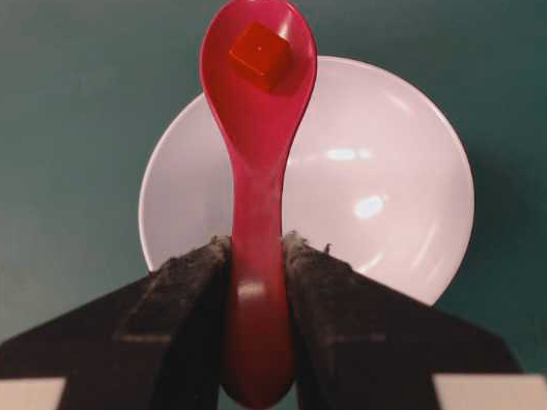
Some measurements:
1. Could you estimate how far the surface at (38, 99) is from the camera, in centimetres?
44.2 cm.
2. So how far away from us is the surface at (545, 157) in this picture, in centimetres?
37.8 cm.
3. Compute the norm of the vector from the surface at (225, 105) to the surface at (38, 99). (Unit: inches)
12.0 in.
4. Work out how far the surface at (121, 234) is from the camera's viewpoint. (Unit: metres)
0.393 m.
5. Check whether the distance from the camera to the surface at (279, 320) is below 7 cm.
No.
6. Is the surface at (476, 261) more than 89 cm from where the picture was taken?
No.
